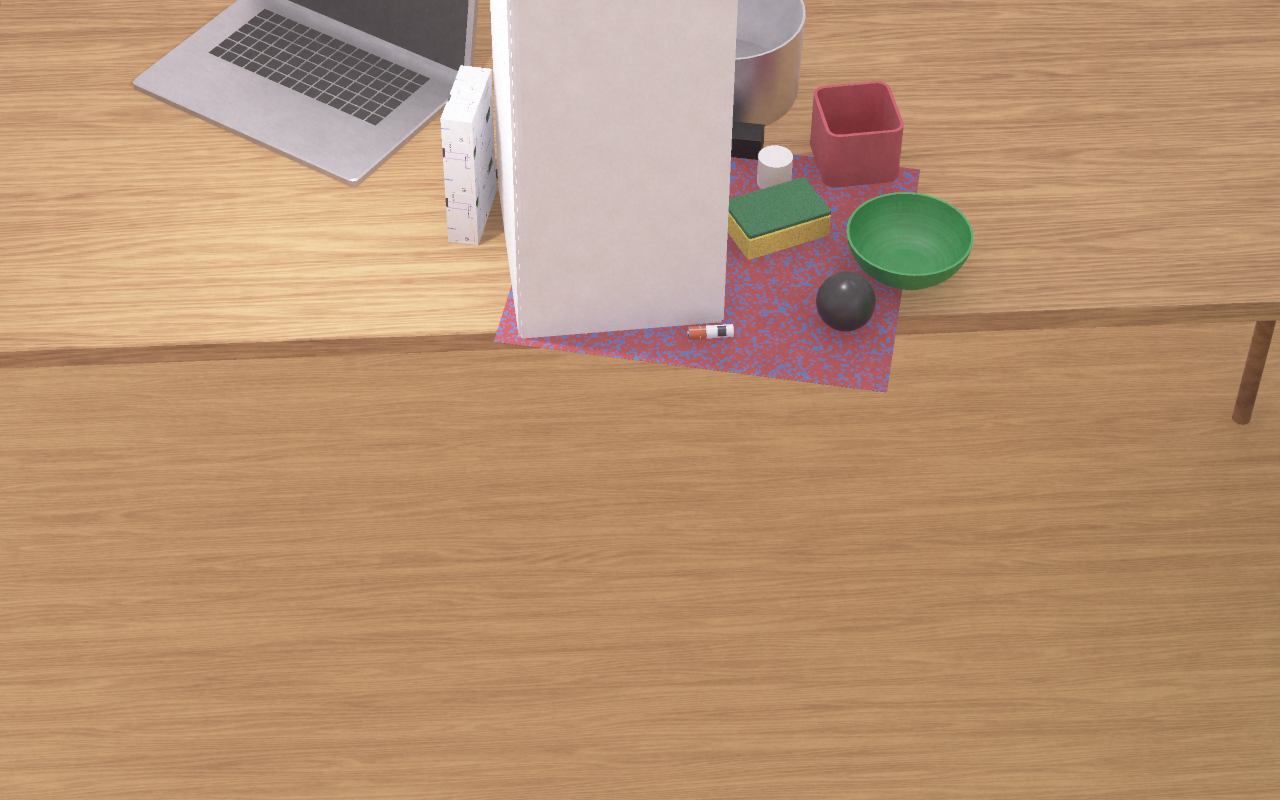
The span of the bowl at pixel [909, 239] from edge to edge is 0.14 meters.
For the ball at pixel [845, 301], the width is 0.06 meters.
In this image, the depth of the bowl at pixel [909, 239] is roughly 2.84 meters.
